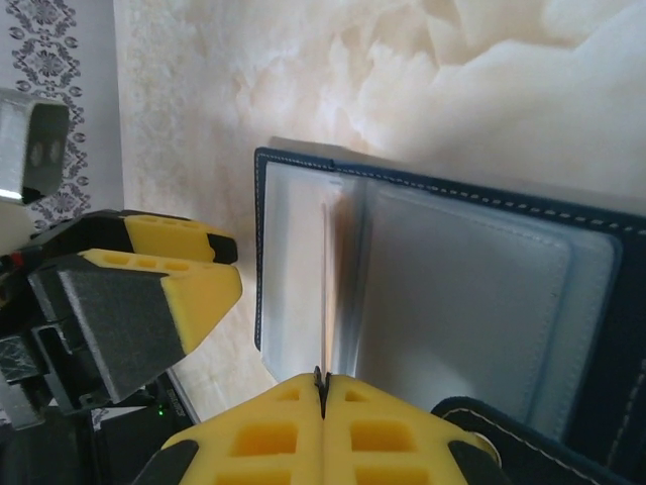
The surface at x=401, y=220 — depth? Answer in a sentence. As far as I can tell, the surface at x=401, y=220 is 0.124 m from the camera.
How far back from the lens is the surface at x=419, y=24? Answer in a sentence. The camera depth at the surface at x=419, y=24 is 0.110 m.
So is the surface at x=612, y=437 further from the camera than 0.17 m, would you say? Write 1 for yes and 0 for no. 0
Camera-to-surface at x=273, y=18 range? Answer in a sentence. The distance from the camera to the surface at x=273, y=18 is 0.174 m.
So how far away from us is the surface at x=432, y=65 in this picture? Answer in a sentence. The surface at x=432, y=65 is at a depth of 0.108 m.
